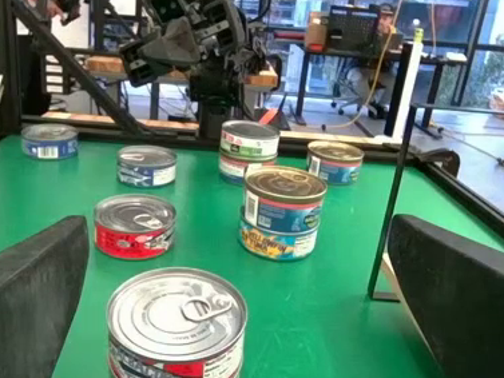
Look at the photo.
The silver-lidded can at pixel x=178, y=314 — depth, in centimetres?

Relative to the camera, the silver-lidded can at pixel x=178, y=314 sits at a depth of 26.8 cm.

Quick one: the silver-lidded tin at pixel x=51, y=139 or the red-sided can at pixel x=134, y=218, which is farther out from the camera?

Comparing the red-sided can at pixel x=134, y=218 with the silver-lidded tin at pixel x=51, y=139, the object at greater depth is the silver-lidded tin.

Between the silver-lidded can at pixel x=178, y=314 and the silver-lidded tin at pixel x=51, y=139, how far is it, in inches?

The 3D distance between the silver-lidded tin at pixel x=51, y=139 and the silver-lidded can at pixel x=178, y=314 comes to 18.8 in.

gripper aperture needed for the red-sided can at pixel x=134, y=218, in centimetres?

The breadth of the red-sided can at pixel x=134, y=218 is about 7.7 cm.

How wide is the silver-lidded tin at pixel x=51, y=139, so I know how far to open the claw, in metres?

The silver-lidded tin at pixel x=51, y=139 is approximately 0.083 m in width.

